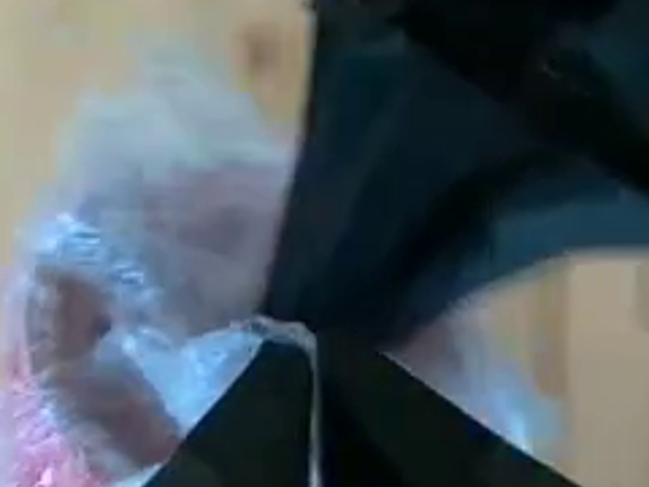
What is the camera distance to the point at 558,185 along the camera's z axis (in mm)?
149

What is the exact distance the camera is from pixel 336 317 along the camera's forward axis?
0.17 m

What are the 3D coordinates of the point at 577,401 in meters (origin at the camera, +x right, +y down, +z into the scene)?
(0.088, 0.056, 0.321)

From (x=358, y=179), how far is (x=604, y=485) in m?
0.21

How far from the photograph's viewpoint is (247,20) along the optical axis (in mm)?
343

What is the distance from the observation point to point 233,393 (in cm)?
8.6

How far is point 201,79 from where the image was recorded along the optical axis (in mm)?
324

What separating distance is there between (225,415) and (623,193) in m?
0.09

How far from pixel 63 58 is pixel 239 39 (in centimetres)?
6.9

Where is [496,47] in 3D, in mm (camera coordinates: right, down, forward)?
(24, -28, 130)

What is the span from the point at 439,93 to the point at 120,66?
0.20 m

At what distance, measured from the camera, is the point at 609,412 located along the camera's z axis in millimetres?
324

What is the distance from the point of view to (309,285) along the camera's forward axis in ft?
0.54

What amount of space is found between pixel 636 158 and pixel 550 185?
14 millimetres

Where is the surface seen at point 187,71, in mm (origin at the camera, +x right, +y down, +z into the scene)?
(-52, -64, 324)

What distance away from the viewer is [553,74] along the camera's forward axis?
13.3cm

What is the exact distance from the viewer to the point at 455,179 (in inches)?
5.86
